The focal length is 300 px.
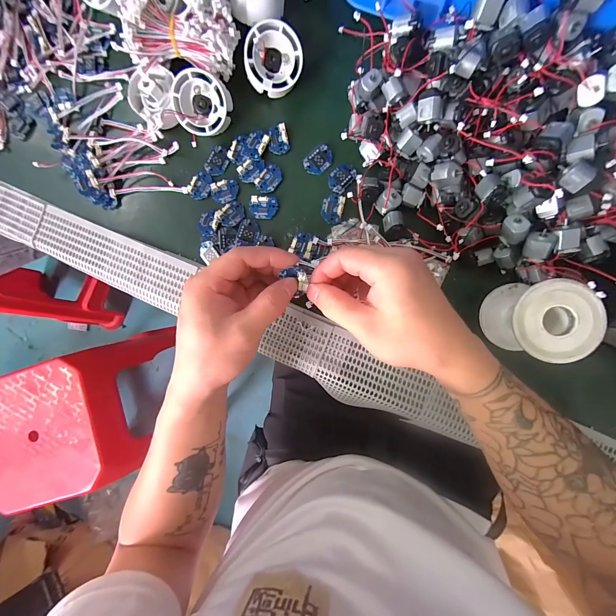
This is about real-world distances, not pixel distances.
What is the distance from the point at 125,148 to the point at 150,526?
15.44 inches

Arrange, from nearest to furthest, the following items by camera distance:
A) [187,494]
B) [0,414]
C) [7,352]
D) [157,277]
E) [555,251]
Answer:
[555,251], [187,494], [157,277], [0,414], [7,352]

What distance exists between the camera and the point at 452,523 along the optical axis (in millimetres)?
334

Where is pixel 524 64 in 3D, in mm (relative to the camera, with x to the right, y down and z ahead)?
(162, -183, 225)

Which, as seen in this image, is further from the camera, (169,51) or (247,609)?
(169,51)

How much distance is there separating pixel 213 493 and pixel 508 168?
1.333 feet

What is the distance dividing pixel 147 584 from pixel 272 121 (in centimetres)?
43.3

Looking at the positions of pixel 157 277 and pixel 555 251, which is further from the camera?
pixel 157 277

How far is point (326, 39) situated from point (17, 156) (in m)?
0.385

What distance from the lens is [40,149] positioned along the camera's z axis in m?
0.357

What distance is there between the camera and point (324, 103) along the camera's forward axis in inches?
12.19

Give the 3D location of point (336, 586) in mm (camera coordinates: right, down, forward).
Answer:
(22, 211, 227)

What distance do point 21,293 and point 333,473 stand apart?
1.273 meters

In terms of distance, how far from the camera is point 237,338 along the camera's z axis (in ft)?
0.715

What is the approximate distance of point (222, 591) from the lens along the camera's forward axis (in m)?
0.230

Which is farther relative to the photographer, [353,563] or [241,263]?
[353,563]

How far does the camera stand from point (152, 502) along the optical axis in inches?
11.09

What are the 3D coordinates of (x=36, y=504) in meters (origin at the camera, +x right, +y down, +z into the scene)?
(-0.564, 0.407, 0.621)

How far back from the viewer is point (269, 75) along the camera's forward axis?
0.969 ft

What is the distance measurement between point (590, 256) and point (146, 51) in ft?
1.467

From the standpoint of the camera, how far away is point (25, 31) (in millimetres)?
345

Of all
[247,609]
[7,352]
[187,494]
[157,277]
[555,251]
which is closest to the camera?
[247,609]

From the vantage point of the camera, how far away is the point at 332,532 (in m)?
0.280
